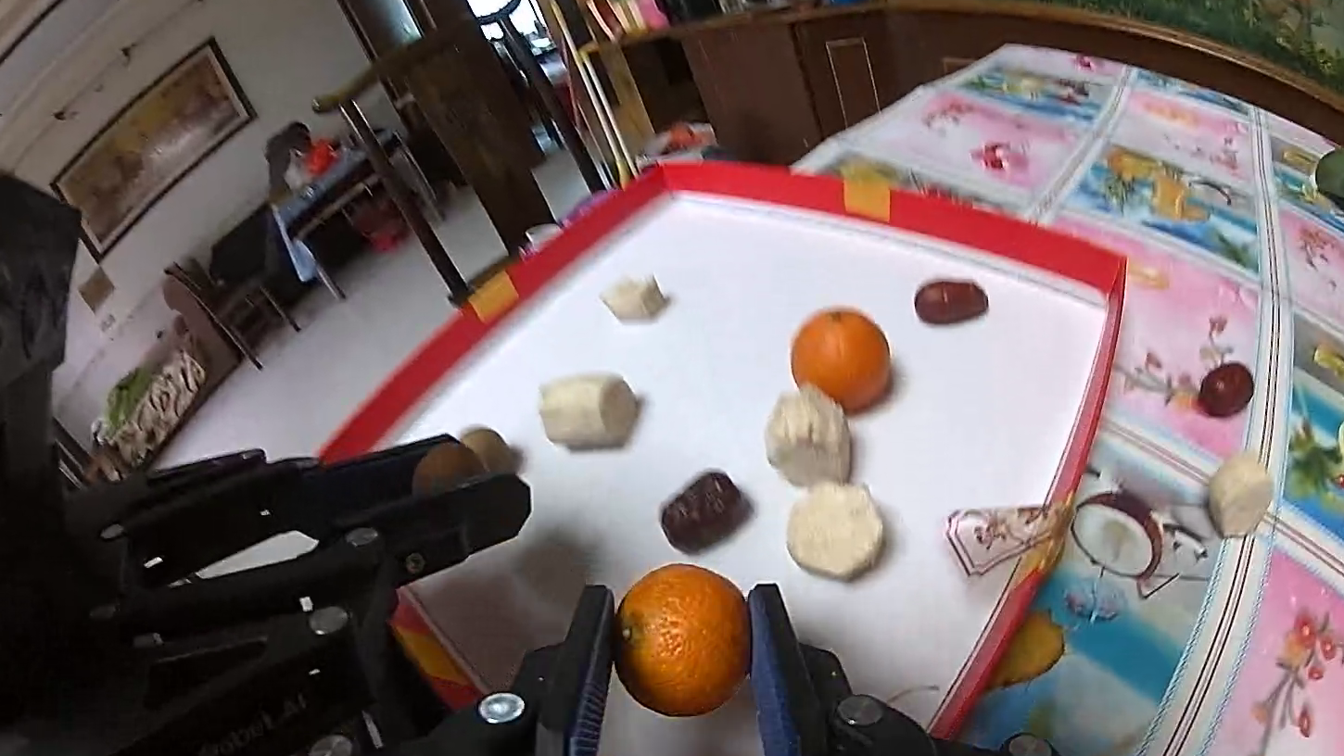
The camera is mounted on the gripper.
How far does the camera sit from the dark brown date at (710, 507)? In m, please.
Looks like 0.165m.
How much is the width of the dark brown date at (710, 507)? In m, please.
About 0.025m, judging by the image.
Looking at this photo, what's the depth of the tray? In m, please.
0.170m or so.
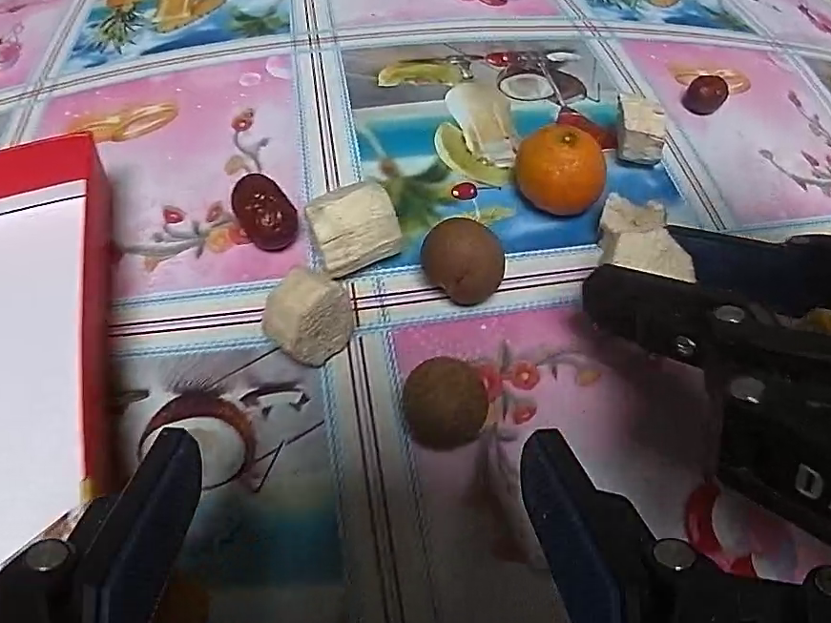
How far does the camera sit from the orange at (560, 164)? In m, please.
Looks like 0.182m.
How much is the width of the kiwi at (460, 251)? In m, please.
About 0.025m, judging by the image.
Looking at this photo, what's the depth of the beige chunk at (306, 315)? In m, please.
0.152m or so.
